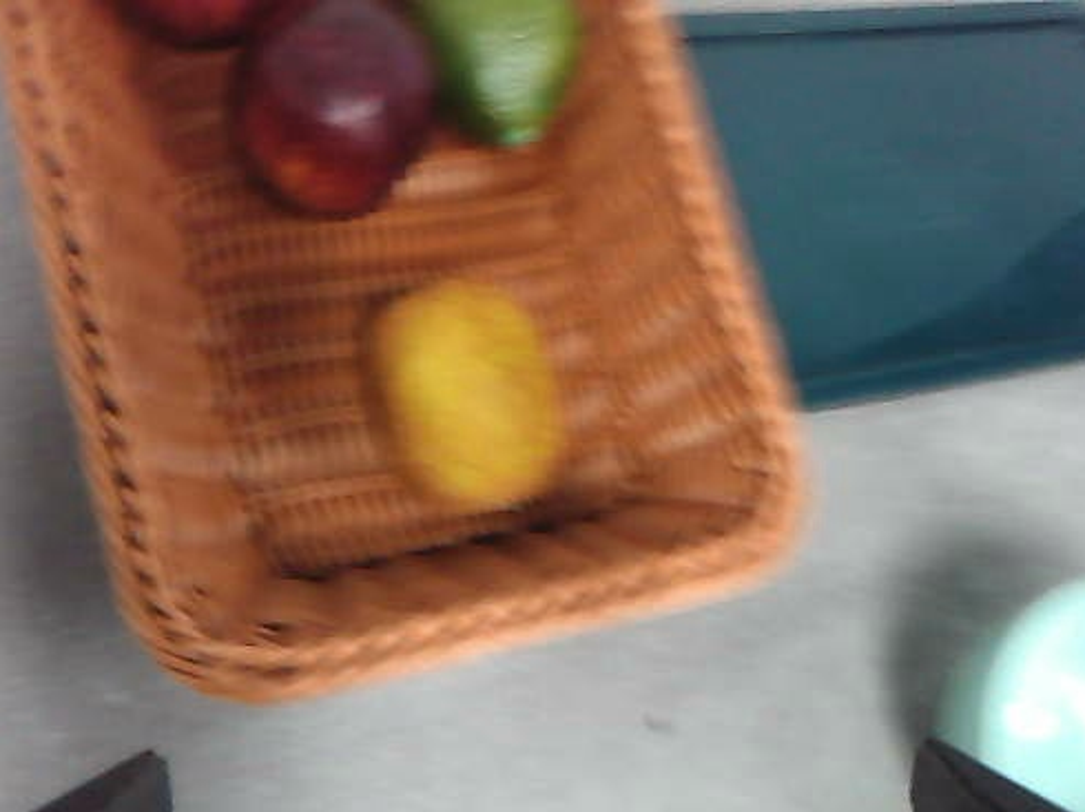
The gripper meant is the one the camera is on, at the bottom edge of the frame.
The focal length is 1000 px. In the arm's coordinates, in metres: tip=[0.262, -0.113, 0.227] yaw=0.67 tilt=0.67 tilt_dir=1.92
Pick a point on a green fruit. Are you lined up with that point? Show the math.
Green fruit: at (508, 54)
Going straight down, the gripper lands at: (393, 802)
Gap right in the picture ≈ 0.022 m
Gap up in the picture ≈ 0.226 m
Picture right, in the arm's axes = (cos(yaw), sin(yaw)) = (cos(0.67), sin(0.67)) = (0.784, 0.621)
Picture up, in the arm's axes = (-sin(yaw), cos(yaw)) = (-0.621, 0.784)
Move = gap right × picture right + gap up × picture up = 0.022 × (0.784, 0.621) + 0.226 × (-0.621, 0.784) = (-0.123, 0.191) m
Goal = tip + move = (0.262, -0.113) + (-0.123, 0.191) = (0.139, 0.078) m
Distance to move = √((-0.123)² + 0.191²) = 0.227 m
Lined up (within 0.02 m)? 0.227 ≥ 0.02, so no
